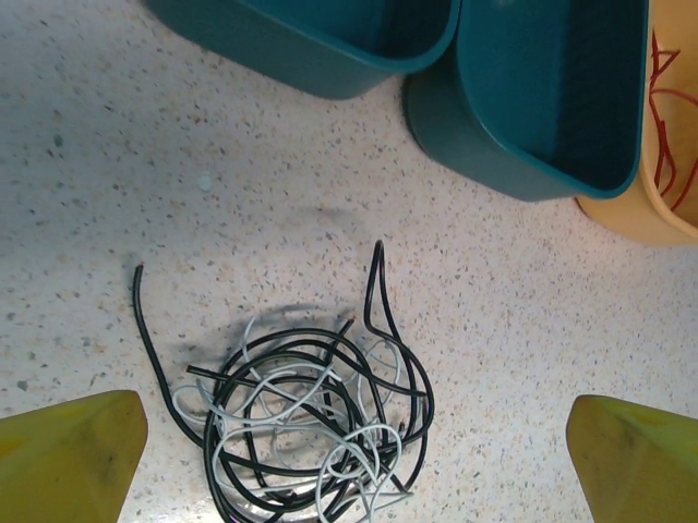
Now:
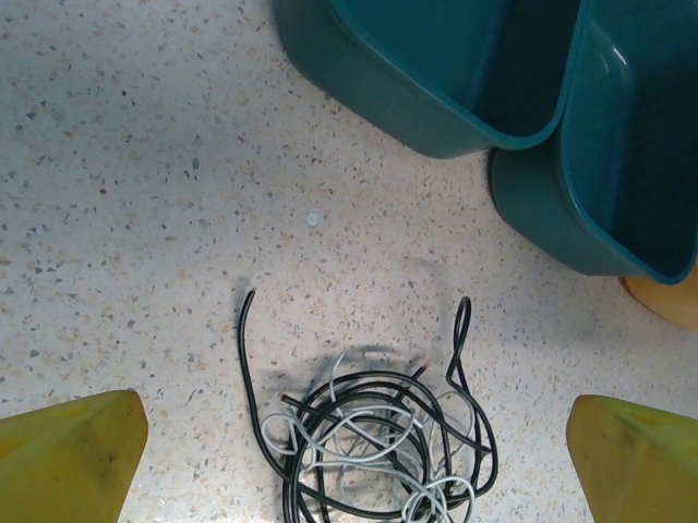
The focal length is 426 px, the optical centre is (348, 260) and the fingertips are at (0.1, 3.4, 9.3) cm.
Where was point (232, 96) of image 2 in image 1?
[90, 62]
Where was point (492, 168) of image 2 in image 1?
[408, 103]
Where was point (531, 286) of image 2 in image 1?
[471, 221]
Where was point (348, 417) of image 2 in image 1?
[265, 380]
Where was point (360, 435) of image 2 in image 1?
[283, 396]
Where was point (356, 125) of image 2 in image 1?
[242, 77]
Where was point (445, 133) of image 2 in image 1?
[341, 73]
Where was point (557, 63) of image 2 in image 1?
out of view
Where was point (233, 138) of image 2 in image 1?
[99, 109]
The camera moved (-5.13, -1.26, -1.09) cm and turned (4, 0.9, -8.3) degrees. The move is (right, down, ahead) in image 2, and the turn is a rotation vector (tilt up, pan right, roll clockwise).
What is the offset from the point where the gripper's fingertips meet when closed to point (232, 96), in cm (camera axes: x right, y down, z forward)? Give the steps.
Match in image 1: (90, 62)
Lens distortion: small
Without the rotation = (90, 62) rotated by (-4, -0.9, 8.3) degrees = (118, 61)
Parallax in x = 118 - 232 = -114 px
Pixels from centre = 118 - 348 = -230 px
Depth = (focal length · move right - pixels from centre · move ahead) / parallax = (426 · (-5.13) - (-230) · (-1.09)) / (-114) = (-2185.38 - 250.7) / (-114) = -2436.08 / (-114) = 21.4 cm
Right of the camera = (x - centre x) · depth / focal length = (232 - 348) · 21.4 / 426 = -5.8 cm
Down from the camera = (y - centre y) · depth / focal length = (96 - 260) · 21.4 / 426 = -8.2 cm
Offset = (right, down, depth) - fingertips = (-5.8, -8.2, 21.4) - (0.1, 3.4, 9.3) = (-5.9, -11.6, 12.1) cm
Would the fingertips close on that exact spot? no
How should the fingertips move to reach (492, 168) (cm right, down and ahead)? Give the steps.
Match in image 1: (408, 103)
Lens distortion: small
Without the rotation = (408, 103) rotated by (-4, -0.9, 8.3) degrees = (419, 146)
Parallax in x = 419 - 492 = -73 px
Pixels from centre = 419 - 348 = 71 px
Depth = (focal length · move right - pixels from centre · move ahead) / parallax = (426 · (-5.13) - 71 · (-1.09)) / (-73) = (-2185.38 - (-77.39)) / (-73) = -2107.99 / (-73) = 28.9 cm
Right of the camera = (x - centre x) · depth / focal length = (492 - 348) · 28.9 / 426 = 9.8 cm
Down from the camera = (y - centre y) · depth / focal length = (168 - 260) · 28.9 / 426 = -6.2 cm
Offset = (right, down, depth) - fingertips = (9.8, -6.2, 28.9) - (0.1, 3.4, 9.3) = (9.7, -9.6, 19.6) cm
Would the fingertips close on that exact spot? no
